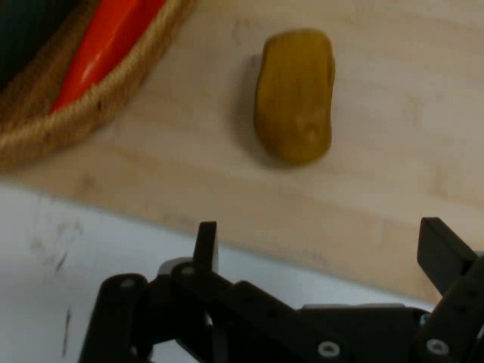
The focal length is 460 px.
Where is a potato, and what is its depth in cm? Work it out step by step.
Location: (295, 94)
Edge pixels: (290, 165), (298, 29)
Apparent size = √((298 − 290)² + (165 − 29)²) = 136 px
Real size ≈ 9.1 cm
Depth = focal length × real size / apparent size = 460 × 9.1 / 136 = 30.8 cm
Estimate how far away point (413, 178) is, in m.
0.312
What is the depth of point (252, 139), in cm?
31.9
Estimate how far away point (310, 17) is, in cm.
35.5
